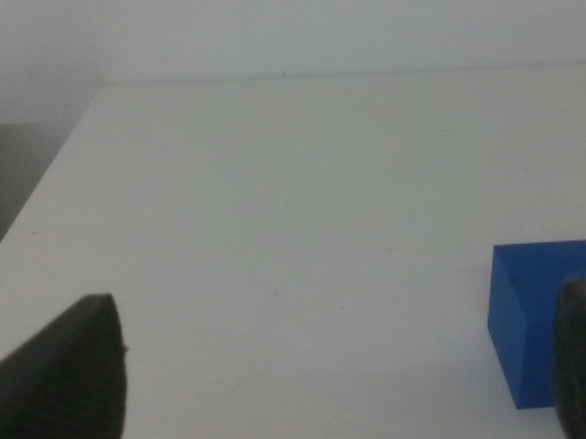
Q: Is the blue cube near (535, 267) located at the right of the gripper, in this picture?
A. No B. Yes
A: B
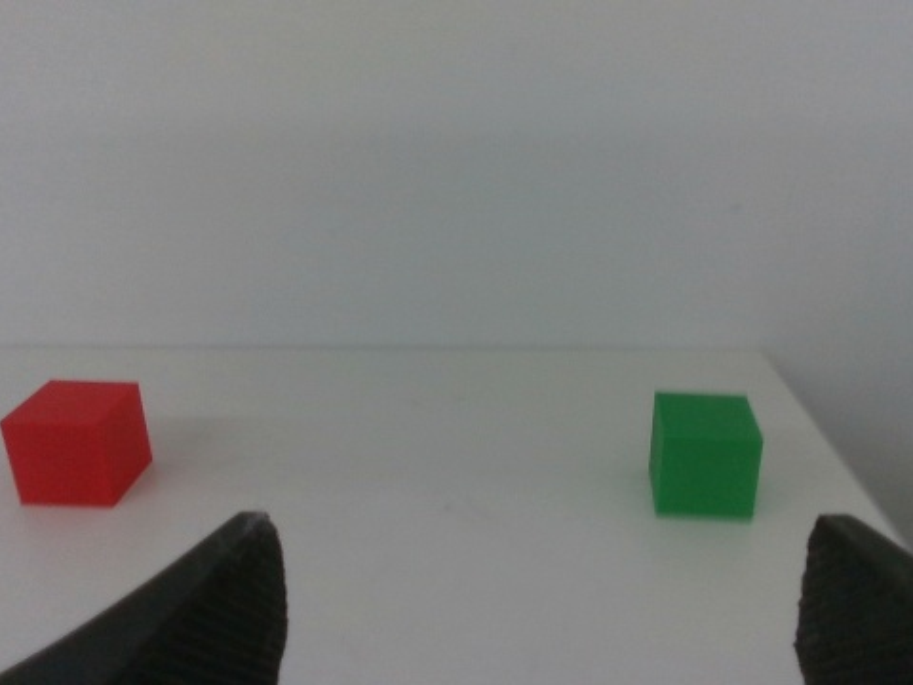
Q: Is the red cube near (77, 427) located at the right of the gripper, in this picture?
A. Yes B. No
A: B
